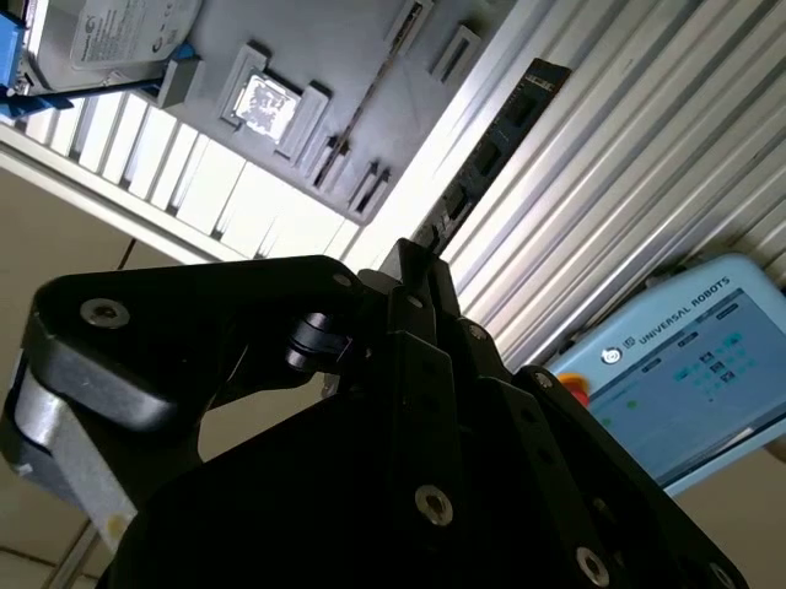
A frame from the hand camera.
the processor chip measured width (mm) = 37
the processor chip z-depth (mm) = 333
